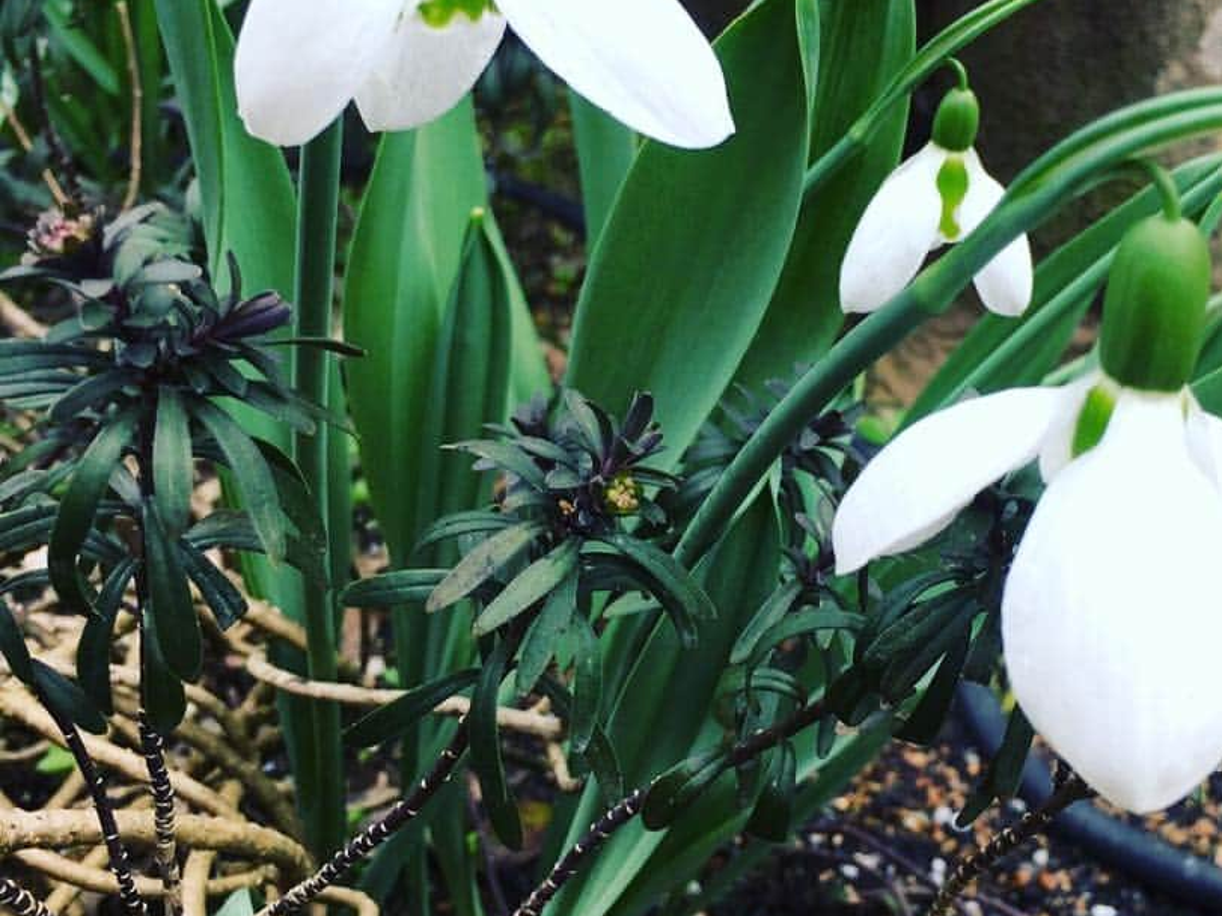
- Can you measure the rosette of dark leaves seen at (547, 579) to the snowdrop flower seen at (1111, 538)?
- 6 centimetres
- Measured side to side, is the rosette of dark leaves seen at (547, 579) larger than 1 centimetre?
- Yes
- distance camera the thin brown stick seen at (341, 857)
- 21 centimetres
